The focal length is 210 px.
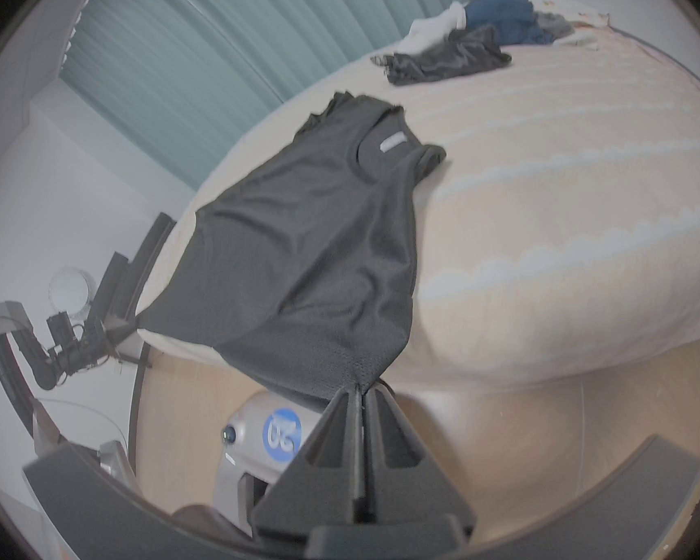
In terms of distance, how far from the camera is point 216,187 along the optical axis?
690 millimetres

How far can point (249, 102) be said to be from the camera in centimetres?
129.5

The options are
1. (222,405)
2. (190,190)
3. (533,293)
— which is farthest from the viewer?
(190,190)

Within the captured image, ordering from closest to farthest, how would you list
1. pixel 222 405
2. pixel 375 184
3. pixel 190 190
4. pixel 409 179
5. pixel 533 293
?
pixel 533 293, pixel 409 179, pixel 375 184, pixel 222 405, pixel 190 190

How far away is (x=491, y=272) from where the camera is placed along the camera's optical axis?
10.9cm

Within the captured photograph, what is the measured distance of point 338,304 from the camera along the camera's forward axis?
0.148m

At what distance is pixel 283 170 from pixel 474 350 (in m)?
0.350

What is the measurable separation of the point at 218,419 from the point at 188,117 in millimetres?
2363

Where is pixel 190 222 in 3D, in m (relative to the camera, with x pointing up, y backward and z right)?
(0.217, -0.676, -0.607)

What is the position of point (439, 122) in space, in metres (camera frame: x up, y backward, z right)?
(0.180, -0.195, 0.102)

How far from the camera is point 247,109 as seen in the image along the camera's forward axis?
1.350 meters

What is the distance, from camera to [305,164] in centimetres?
28.3

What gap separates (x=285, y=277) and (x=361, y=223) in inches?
3.38

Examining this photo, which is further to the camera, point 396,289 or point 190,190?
point 190,190

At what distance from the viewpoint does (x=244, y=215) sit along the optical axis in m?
0.308

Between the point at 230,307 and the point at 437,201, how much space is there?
0.241 m

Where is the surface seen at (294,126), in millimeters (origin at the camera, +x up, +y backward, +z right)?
(433, -509, -160)

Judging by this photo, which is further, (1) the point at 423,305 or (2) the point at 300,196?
(2) the point at 300,196

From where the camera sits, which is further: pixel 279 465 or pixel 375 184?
pixel 279 465

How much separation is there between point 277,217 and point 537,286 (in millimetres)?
268

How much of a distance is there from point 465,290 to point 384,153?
0.581 feet

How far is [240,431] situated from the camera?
35.0cm

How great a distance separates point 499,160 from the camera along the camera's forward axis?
0.133m
